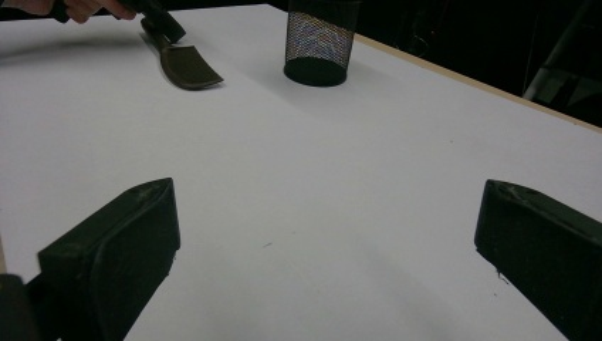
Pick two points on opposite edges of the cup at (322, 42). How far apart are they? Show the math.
Real span ≈ 7.4 cm
Edge pixels: (287, 40), (351, 44)
Apparent span = √((351 - 287)² + (44 - 40)²) = 64 px
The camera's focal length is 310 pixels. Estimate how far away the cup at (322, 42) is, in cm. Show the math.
Distance from the camera = focal length × real span / apparent span = 310 × 7.4 / 64 = 35.8 cm
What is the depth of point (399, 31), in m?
1.71
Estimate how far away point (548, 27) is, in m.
1.38
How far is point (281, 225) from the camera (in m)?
0.20
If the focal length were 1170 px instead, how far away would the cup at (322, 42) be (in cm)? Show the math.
Distance from the camera = focal length × real span / apparent span = 1170 × 7.4 / 64 = 135.3 cm
